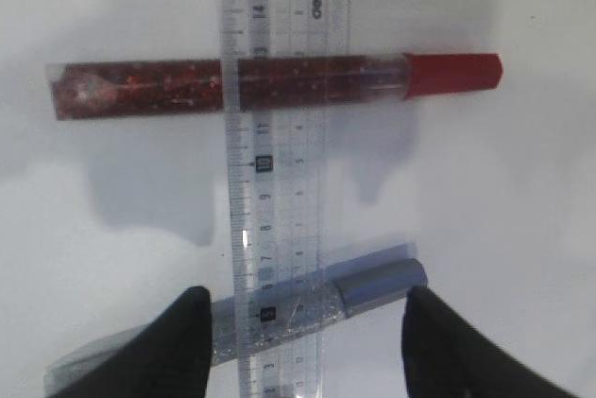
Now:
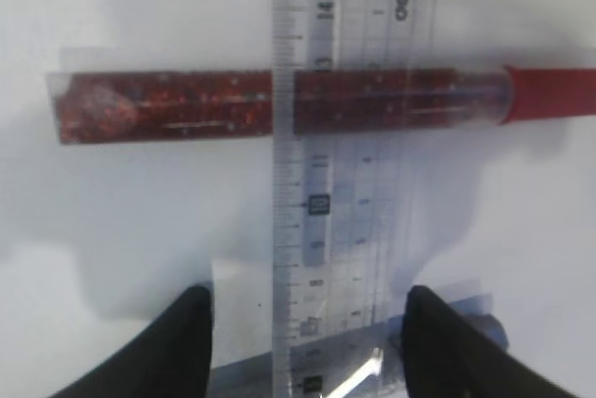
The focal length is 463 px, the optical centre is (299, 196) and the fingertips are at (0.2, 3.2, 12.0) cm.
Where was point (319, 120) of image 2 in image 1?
[260, 97]
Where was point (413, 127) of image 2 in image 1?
[334, 101]
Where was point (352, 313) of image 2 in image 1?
[297, 253]
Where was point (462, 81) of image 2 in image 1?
[370, 65]
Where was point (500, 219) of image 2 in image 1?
[414, 177]
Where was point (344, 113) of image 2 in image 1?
[279, 91]
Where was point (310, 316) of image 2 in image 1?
[263, 256]
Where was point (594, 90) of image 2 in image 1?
[476, 69]
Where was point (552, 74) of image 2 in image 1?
[441, 58]
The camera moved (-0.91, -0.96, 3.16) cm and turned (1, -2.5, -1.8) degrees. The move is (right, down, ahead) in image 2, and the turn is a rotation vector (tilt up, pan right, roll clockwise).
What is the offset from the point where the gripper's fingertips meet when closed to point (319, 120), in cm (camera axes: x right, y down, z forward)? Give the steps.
Match in image 1: (260, 97)
Lens distortion: small
With the camera's turn undone = (260, 97) rotated by (-1, 2.5, 1.8) degrees = (283, 105)
Shift in x = 283 - 319 = -36 px
Pixels from centre = 283 - 299 = -16 px
Depth = (focal length × move right - pixels from centre × move ahead) / shift = (463 × (-0.91) - (-16) × 3.16) / (-36) = (-421.33 - (-50.56)) / (-36) = -370.77 / (-36) = 10.3 cm
Right of the camera = (x - centre x) × depth / focal length = (319 - 299) × 10.3 / 463 = 0.4 cm
Down from the camera = (y - centre y) × depth / focal length = (120 - 196) × 10.3 / 463 = -1.7 cm
From the fingertips = (right, down, depth) - fingertips = (0.4, -1.7, 10.3) - (0.2, 3.2, 12.0) = (0.2, -4.9, -1.7) cm
Between the fingers? no
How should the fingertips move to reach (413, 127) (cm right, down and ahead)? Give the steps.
Match in image 1: (334, 101)
Lens distortion: small
With the camera's turn undone = (334, 101) rotated by (-1, 2.5, 1.8) degrees = (357, 110)
Shift in x = 357 - 413 = -56 px
Pixels from centre = 357 - 299 = 58 px
Depth = (focal length × move right - pixels from centre × move ahead) / shift = (463 × (-0.91) - 58 × 3.16) / (-56) = (-421.33 - 183.28) / (-56) = -604.61 / (-56) = 10.8 cm
Right of the camera = (x - centre x) × depth / focal length = (413 - 299) × 10.8 / 463 = 2.7 cm
Down from the camera = (y - centre y) × depth / focal length = (127 - 196) × 10.8 / 463 = -1.6 cm
From the fingertips = (right, down, depth) - fingertips = (2.7, -1.6, 10.8) - (0.2, 3.2, 12.0) = (2.5, -4.8, -1.2) cm
Between the fingers? no
